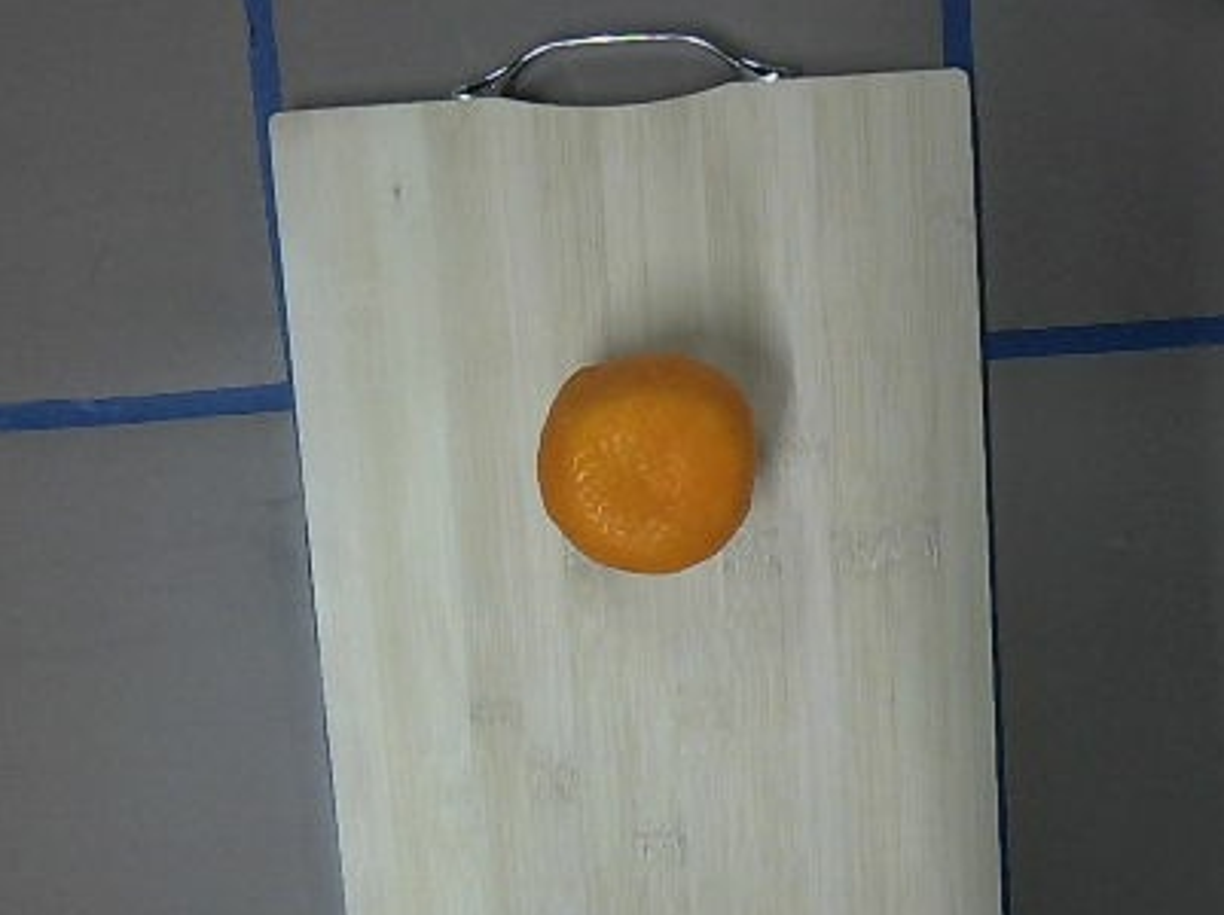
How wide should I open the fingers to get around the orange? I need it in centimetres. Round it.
around 7 cm
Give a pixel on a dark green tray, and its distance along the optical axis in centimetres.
no dark green tray in view
